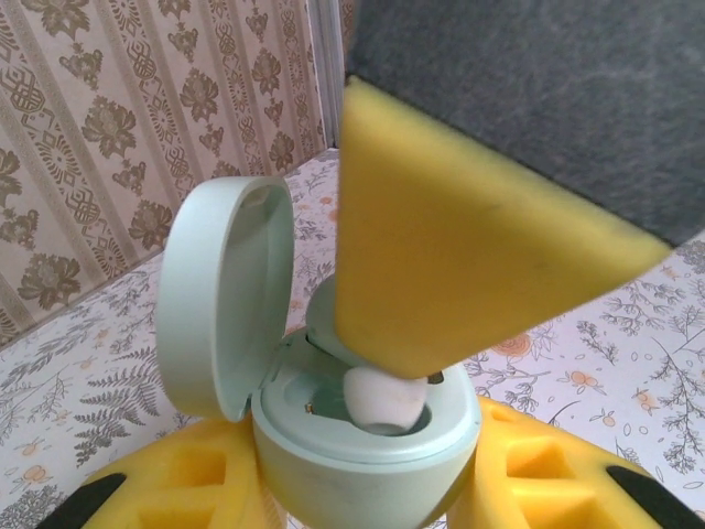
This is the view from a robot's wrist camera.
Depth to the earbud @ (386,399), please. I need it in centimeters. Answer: 6.3
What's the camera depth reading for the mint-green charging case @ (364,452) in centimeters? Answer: 5.7
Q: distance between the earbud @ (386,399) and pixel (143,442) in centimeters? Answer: 35.2
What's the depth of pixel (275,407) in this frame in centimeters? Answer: 6.6
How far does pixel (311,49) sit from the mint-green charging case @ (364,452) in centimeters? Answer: 83.6
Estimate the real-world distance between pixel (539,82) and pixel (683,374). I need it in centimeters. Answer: 41.8
